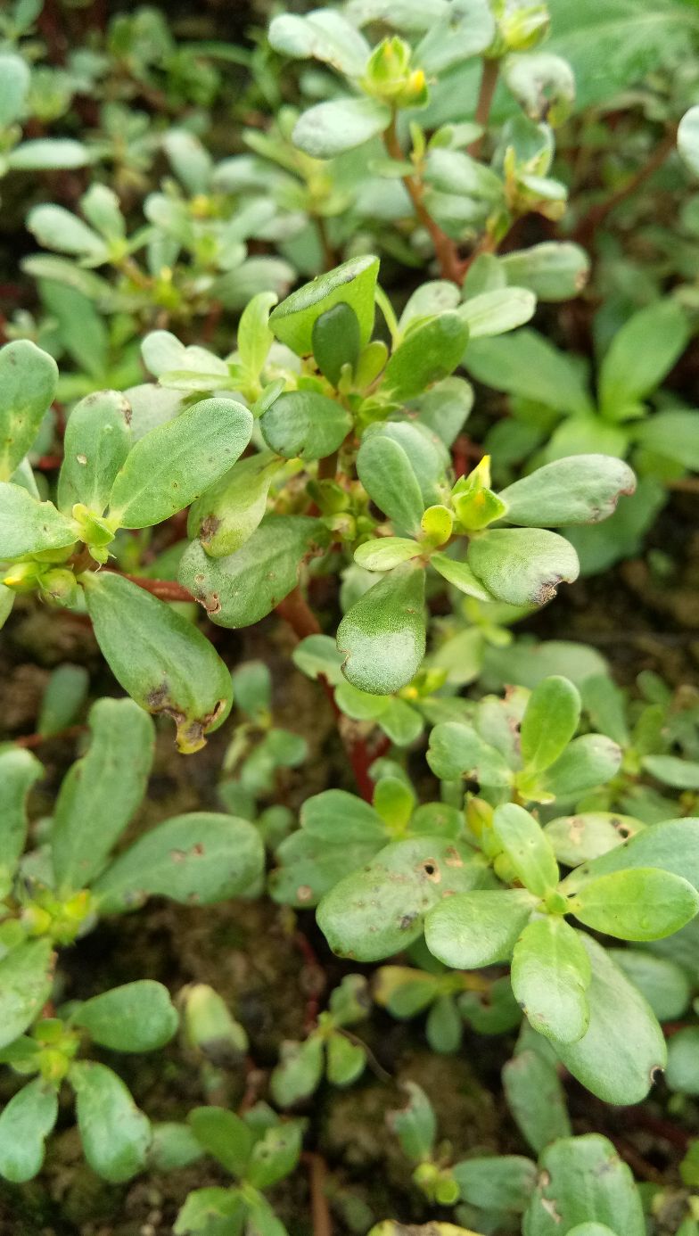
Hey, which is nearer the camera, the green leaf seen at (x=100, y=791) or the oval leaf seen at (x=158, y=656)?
The oval leaf, I think.
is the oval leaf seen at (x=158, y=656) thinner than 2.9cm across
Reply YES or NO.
YES
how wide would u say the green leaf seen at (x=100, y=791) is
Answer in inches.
I'd put it at 0.5in.
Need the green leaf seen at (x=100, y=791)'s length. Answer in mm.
Best guess, 31mm.
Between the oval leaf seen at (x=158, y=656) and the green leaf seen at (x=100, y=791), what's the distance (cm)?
~4.3cm
